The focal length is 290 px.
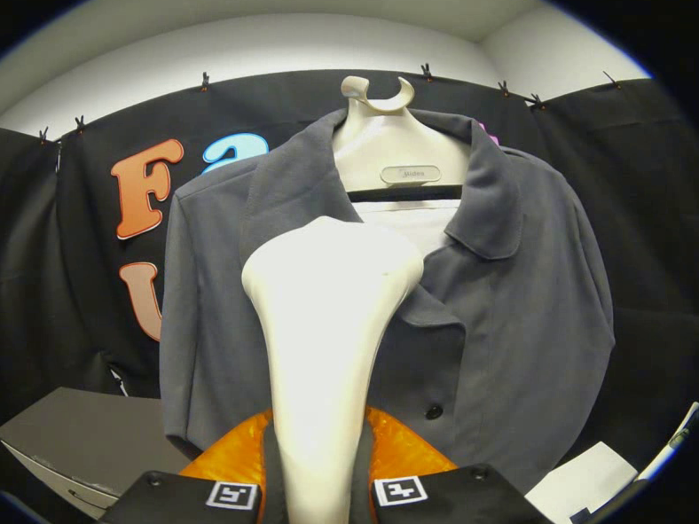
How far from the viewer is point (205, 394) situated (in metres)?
0.178

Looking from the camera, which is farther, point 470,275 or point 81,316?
point 81,316

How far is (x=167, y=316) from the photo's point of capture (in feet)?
0.594

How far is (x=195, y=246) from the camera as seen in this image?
211 millimetres

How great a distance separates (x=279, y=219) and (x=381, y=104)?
157 mm

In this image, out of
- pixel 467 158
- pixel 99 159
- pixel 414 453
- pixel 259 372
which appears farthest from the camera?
pixel 99 159

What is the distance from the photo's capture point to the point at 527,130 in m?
0.934

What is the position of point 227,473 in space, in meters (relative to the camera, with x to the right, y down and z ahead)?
(-0.036, 0.076, 0.061)

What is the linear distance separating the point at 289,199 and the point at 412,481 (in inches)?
7.97

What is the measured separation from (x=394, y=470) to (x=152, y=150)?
1.154 m

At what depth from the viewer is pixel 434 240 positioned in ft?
0.701

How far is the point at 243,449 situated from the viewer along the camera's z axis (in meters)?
0.077

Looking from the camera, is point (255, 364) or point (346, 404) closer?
point (346, 404)

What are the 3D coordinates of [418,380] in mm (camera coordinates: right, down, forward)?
(56, 103, 203)

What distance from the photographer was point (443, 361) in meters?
0.202

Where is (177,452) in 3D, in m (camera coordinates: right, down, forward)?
(-0.249, 0.321, 0.282)

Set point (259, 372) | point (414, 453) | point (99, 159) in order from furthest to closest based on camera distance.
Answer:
point (99, 159) → point (259, 372) → point (414, 453)

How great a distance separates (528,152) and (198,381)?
4.252 feet

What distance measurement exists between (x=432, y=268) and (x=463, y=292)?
3.4 cm

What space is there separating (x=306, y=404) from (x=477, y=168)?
0.227 meters

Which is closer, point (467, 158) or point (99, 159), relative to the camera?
point (467, 158)

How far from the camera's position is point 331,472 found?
0.076 meters

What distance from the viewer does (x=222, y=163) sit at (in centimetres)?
83.9
